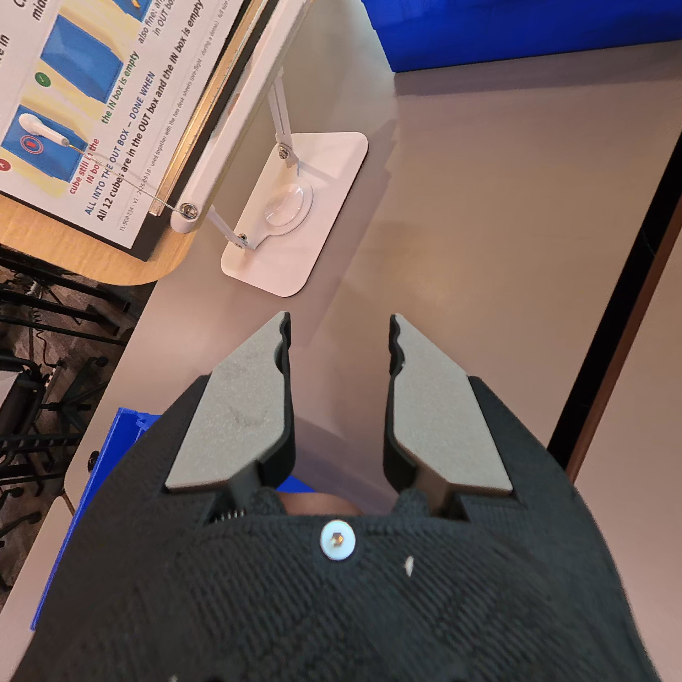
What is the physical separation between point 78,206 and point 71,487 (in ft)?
1.649

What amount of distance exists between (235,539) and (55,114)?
26.9cm

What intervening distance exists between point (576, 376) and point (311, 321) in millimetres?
241

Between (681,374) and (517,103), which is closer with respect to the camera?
(681,374)

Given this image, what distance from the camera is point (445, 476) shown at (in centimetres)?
6.3

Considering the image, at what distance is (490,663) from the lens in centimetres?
3.8

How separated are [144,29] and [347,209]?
0.692 ft

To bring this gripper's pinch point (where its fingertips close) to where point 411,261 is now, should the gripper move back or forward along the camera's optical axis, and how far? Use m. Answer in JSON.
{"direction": "forward", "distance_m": 0.135}

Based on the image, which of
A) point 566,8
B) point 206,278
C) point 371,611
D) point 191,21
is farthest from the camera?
point 206,278

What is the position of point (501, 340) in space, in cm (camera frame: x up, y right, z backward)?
(0.0, 13.1, -23.5)

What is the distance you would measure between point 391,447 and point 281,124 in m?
0.401

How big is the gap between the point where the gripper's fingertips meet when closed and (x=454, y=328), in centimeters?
14.3

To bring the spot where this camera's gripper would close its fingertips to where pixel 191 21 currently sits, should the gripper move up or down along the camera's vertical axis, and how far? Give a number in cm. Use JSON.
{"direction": "up", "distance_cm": 20.7}

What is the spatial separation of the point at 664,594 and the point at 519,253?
23.8cm

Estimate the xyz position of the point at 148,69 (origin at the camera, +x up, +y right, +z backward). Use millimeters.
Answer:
(184, -130, -194)

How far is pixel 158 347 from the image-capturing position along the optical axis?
450 millimetres

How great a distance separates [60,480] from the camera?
1887mm

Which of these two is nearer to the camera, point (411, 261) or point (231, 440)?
point (231, 440)

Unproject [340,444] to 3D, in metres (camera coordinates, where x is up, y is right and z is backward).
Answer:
(-0.101, -0.001, -0.277)

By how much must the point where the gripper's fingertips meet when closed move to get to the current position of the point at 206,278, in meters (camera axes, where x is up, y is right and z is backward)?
(0.080, -0.204, -0.282)

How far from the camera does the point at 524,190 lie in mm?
254

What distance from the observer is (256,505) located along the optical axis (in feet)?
0.188

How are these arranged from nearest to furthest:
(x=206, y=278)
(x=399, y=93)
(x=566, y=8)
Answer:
(x=566, y=8) < (x=399, y=93) < (x=206, y=278)

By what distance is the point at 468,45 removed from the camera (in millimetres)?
290

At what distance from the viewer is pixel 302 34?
467 millimetres

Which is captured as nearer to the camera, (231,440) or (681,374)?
(231,440)

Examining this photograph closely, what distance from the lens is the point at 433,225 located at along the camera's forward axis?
11.27 inches
